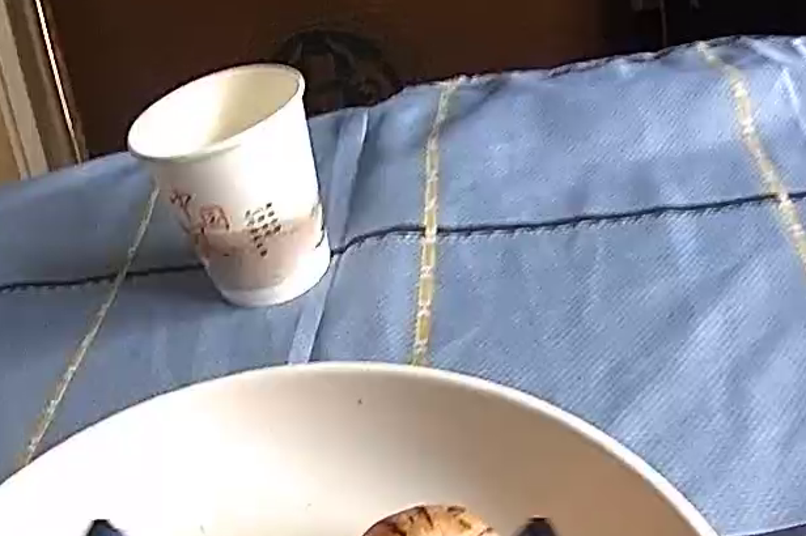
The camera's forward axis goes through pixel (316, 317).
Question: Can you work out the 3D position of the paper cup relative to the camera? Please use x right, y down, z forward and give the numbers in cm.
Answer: [-3.5, -6.8, 28.8]

